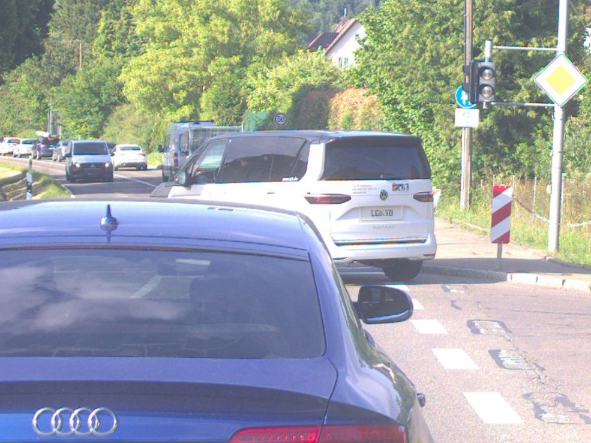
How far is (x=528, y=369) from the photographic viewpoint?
15.1 m

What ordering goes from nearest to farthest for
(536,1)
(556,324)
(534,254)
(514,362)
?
(514,362) < (556,324) < (534,254) < (536,1)

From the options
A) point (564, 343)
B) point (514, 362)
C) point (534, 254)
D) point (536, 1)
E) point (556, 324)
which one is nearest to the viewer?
point (514, 362)

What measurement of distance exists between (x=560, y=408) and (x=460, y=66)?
40.8m

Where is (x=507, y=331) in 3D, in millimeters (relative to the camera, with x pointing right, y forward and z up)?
(1912, 18535, -984)

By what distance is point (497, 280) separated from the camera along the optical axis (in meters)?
26.1

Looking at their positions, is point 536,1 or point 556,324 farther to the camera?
point 536,1

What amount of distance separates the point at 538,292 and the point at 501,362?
9205mm

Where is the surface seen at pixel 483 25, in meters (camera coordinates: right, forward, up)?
(4.88, 53.13, 5.05)

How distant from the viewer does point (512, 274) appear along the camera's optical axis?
26.3m

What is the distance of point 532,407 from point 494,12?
41.1 meters

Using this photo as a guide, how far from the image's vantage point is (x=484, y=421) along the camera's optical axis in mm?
12177

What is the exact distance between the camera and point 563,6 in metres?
54.4

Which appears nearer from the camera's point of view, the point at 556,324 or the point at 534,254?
the point at 556,324

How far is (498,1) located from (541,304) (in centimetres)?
3112

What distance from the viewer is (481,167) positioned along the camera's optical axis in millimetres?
54302

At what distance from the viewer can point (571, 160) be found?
44.8 meters

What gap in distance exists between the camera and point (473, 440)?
11.4 metres

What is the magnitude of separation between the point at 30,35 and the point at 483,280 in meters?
51.2

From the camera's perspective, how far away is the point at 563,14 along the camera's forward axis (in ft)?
177

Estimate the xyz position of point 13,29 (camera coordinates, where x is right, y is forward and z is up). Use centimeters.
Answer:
(-1030, 7539, 697)

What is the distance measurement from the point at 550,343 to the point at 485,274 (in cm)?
912
